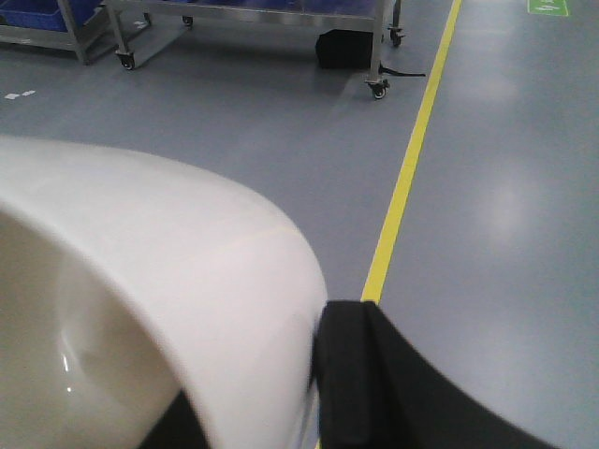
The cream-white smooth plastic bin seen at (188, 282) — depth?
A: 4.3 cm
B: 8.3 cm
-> B
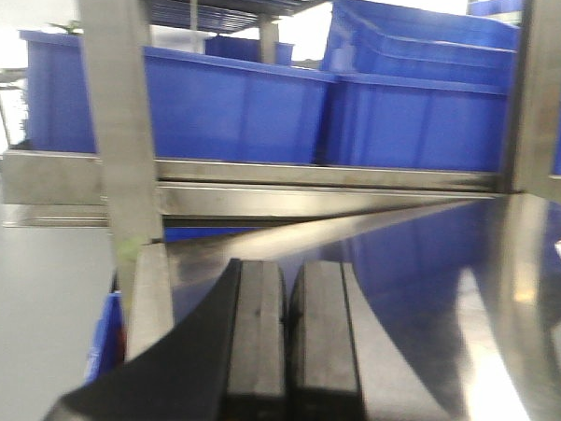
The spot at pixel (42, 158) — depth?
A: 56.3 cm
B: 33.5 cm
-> A
